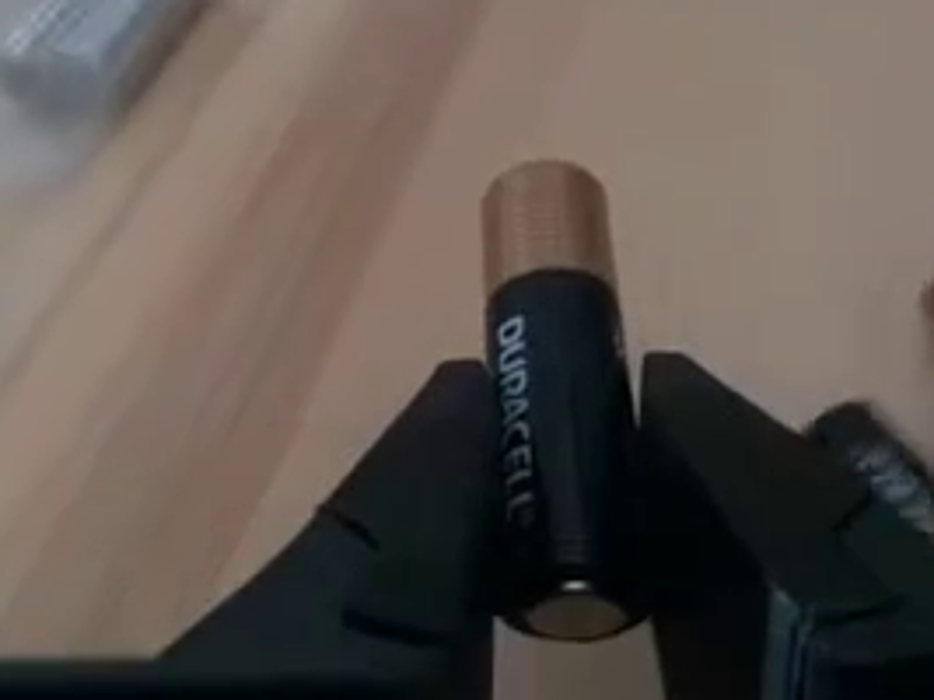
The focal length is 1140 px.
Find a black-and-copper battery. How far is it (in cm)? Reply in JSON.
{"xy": [550, 274], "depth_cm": 10.8}
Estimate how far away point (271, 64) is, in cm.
21.9
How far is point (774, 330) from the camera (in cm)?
13.8
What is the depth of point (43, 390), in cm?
16.5
